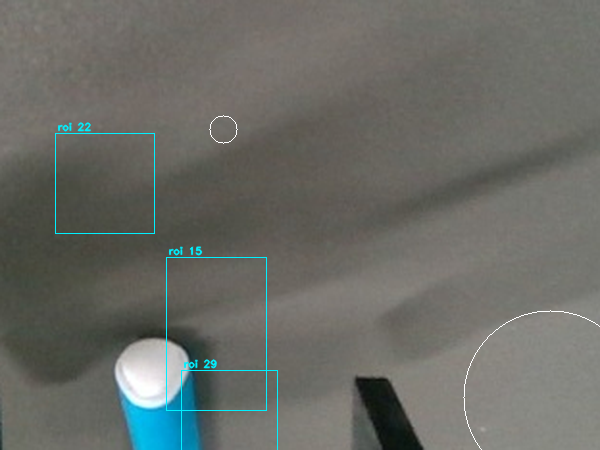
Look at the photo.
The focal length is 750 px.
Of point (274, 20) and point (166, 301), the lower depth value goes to point (274, 20).
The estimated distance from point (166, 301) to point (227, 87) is 5.2cm.
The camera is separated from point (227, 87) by 11.1cm.
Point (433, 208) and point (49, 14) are 7.6cm apart.
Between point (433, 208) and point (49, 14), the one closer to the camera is point (49, 14).
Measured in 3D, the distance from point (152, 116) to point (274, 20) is 2.4cm.
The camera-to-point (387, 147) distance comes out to 12.6cm.
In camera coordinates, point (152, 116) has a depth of 11.3cm.
